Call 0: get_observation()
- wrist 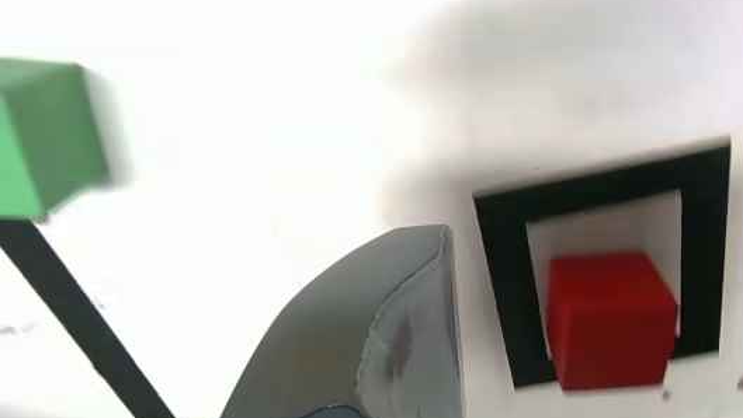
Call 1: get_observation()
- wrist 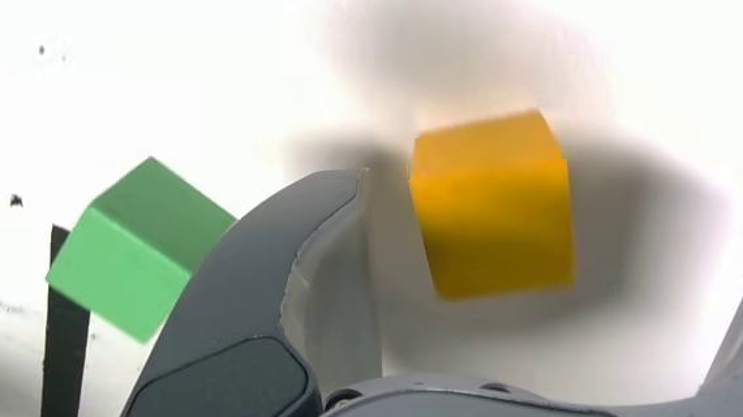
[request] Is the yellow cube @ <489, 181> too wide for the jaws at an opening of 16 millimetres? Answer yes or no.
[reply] yes
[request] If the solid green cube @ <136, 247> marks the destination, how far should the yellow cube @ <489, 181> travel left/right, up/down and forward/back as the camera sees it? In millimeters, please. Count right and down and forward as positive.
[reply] [-103, +18, +24]
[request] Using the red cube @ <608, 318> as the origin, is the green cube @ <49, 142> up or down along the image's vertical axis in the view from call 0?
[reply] up
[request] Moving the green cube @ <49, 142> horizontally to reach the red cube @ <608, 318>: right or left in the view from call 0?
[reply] right
